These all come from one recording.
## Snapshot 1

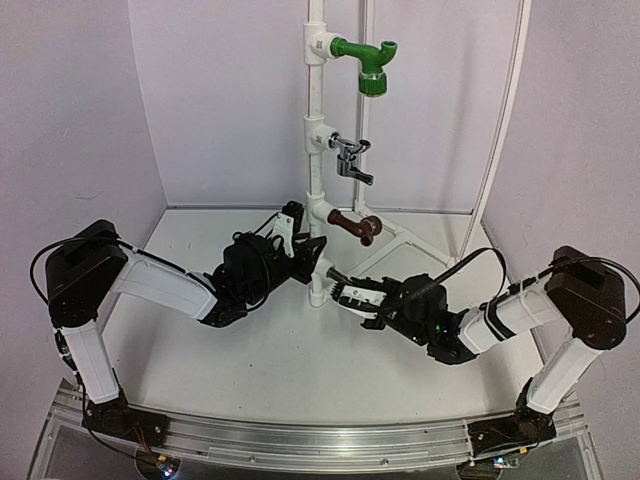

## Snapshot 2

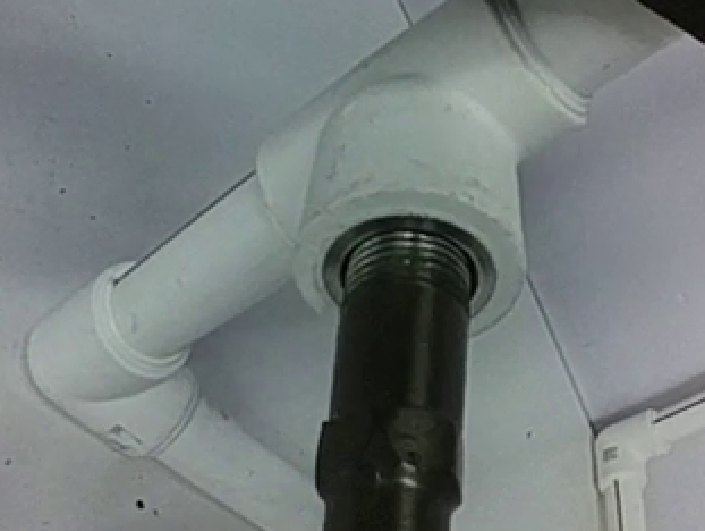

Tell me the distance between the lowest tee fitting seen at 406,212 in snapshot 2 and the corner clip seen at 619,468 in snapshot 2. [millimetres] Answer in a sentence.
It comes to 423 mm.
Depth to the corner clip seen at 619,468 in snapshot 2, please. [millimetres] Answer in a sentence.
The depth is 480 mm.
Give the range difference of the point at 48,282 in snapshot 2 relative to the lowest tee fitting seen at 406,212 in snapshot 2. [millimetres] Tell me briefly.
About 129 mm further away.
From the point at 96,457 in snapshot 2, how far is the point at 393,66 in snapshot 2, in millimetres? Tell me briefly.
roughly 160 mm
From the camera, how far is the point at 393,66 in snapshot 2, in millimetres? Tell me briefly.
136 mm from the camera.
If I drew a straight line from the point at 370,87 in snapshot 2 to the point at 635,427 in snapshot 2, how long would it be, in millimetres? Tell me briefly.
About 440 mm apart.
